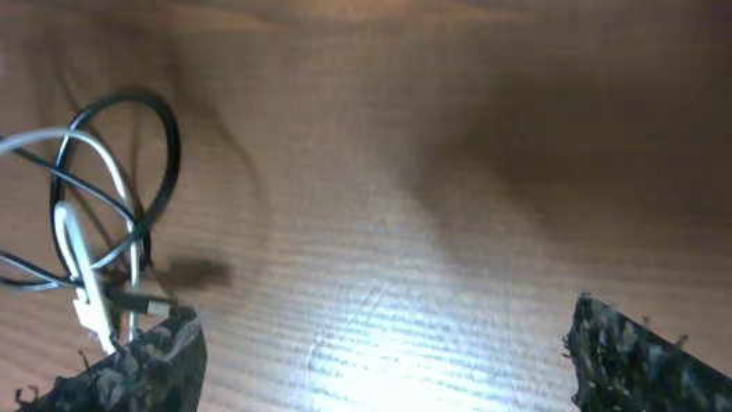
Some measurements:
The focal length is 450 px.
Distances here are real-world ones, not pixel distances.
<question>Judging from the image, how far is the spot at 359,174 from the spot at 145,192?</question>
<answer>0.105 m</answer>
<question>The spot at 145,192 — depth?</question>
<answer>0.209 m</answer>
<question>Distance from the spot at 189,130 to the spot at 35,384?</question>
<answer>0.155 m</answer>
